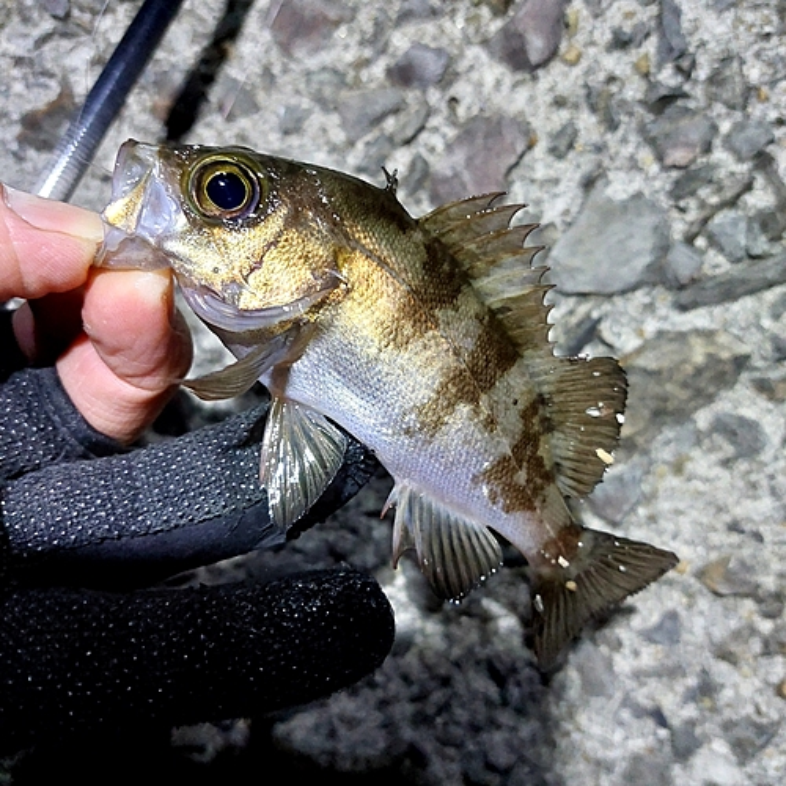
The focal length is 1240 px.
Measure longest side of the fish. Measure in centimeters.
It's 12.8 centimeters long.
At what distance from the camera does the fish appear in centimeters?
It's roughly 23.0 centimeters from the lens.
